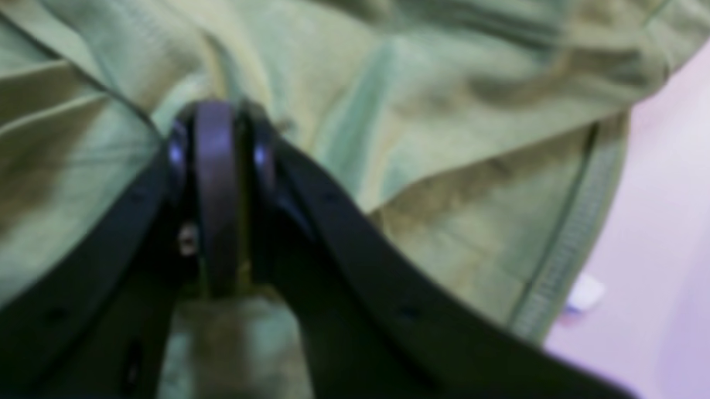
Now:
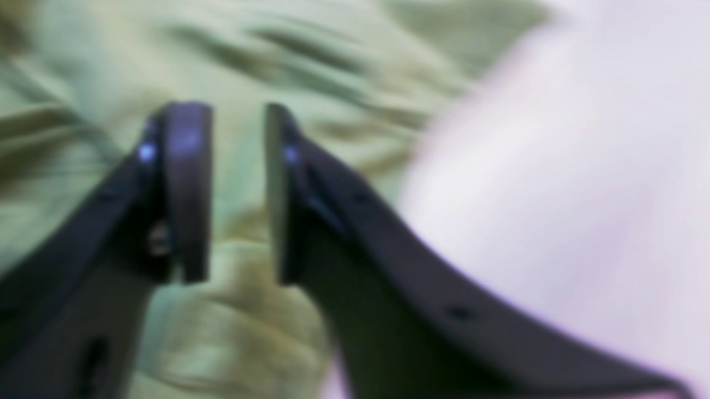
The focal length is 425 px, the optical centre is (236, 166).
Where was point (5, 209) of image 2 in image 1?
[34, 219]
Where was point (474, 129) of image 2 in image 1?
out of view
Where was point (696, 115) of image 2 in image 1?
out of view
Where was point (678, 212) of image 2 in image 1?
out of view
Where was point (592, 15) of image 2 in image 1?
out of view
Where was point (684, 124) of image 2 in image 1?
out of view
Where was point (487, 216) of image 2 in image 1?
out of view
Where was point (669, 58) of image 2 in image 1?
out of view
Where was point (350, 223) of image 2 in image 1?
on the gripper
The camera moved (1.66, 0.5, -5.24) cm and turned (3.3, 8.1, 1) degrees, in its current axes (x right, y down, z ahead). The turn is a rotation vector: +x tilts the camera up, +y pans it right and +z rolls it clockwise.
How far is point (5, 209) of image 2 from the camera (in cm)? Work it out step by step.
In image 1: (34, 219)
Lens distortion: small
Corrected for the turn = (34, 219) rotated by (-3.3, -8.1, -1) degrees = (-47, 254)
Parallax in x = -47 - 5 = -52 px
Pixels from centre = -47 - 236 = -283 px
Depth = (focal length × move right - pixels from centre × move ahead) / parallax = (425 × 1.66 - (-283) × (-5.24)) / (-52) = (705.5 - 1482.92) / (-52) = -777.42 / (-52) = 15.0 cm
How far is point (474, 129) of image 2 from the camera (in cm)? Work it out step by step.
In image 1: out of view, so can't triangulate
Depth ≈ 20.4 cm
